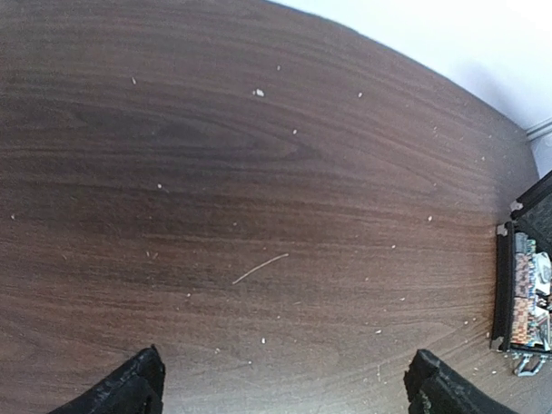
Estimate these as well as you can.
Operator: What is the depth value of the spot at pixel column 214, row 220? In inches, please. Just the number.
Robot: 9.8
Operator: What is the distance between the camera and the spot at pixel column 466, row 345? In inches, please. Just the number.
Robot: 12.6
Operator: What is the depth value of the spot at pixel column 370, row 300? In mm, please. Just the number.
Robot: 284
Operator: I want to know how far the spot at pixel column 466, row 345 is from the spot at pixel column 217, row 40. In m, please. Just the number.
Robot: 0.487
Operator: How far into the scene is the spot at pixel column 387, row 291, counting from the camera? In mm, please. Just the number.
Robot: 294
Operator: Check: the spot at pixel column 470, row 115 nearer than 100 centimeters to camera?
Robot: yes
